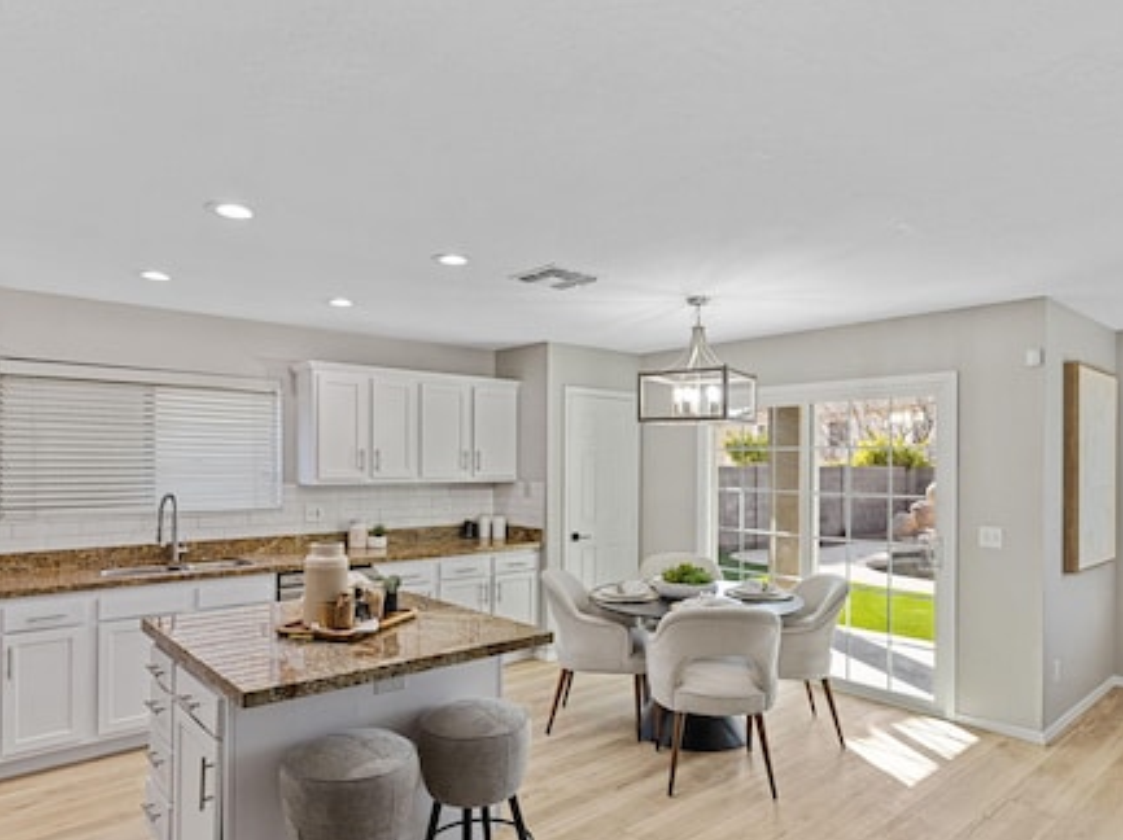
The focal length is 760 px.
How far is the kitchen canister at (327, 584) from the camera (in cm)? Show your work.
Endpoints: (329, 543), (326, 625)
Actual span ≈ 29.2 cm
Apparent span = sqrt((329 - 326)^2 + (625 - 543)^2) = 82 px
Distance from the camera = focal length * actual span / apparent span = 760 * 29.2 / 82 = 270.6 cm
